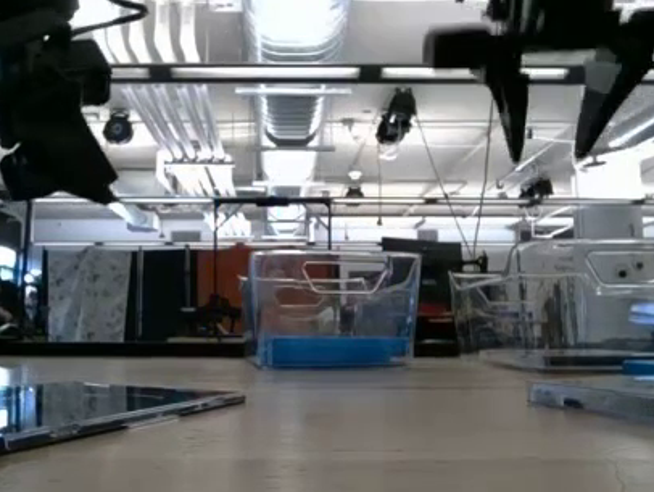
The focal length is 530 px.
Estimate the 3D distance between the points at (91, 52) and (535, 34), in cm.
34.2
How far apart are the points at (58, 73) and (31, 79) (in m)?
0.022
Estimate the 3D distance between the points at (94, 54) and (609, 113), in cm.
40.1
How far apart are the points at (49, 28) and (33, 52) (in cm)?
2.3
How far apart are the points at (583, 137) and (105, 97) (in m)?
0.398
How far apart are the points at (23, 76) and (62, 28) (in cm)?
5.4
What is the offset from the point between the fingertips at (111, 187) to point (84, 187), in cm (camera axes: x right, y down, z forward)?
-2.4, -0.1, 0.7
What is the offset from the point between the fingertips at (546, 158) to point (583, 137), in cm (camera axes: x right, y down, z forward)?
1.9, -1.2, -1.7
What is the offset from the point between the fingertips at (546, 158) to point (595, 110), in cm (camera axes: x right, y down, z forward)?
1.9, -2.8, -3.1
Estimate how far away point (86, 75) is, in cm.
44.2
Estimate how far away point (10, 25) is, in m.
0.336
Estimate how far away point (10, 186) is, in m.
0.463
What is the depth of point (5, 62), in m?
0.338
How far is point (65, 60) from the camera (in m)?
0.426
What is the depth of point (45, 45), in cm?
37.9
